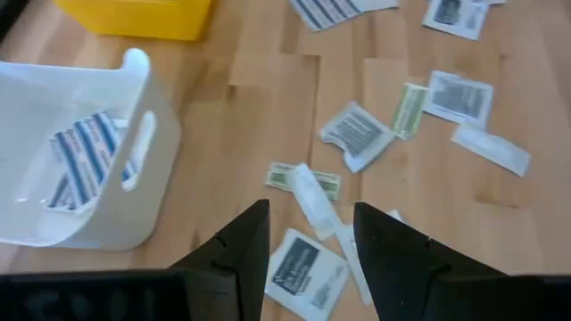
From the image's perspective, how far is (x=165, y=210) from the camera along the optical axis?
0.237m

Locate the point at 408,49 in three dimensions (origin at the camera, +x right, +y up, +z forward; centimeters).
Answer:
(12.2, 11.6, 29.3)

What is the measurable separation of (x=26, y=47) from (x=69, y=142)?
6.17 inches

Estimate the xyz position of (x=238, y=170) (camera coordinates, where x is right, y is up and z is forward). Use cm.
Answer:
(-4.2, -0.7, 24.8)

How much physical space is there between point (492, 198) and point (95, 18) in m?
0.404

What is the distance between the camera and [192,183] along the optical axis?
0.246 meters

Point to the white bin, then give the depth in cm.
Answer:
[53,160], 25.5 cm

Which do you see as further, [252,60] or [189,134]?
[252,60]

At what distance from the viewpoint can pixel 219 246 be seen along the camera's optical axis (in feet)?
0.229

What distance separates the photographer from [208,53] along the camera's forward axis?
0.304 metres

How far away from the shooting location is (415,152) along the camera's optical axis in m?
0.247

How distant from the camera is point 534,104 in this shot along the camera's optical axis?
0.849 ft

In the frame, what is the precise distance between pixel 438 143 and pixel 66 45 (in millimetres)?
402

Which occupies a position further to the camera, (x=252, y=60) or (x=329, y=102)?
(x=252, y=60)

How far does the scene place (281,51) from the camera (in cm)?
30.0

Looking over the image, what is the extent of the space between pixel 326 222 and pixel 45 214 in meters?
0.230

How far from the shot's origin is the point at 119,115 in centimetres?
26.8
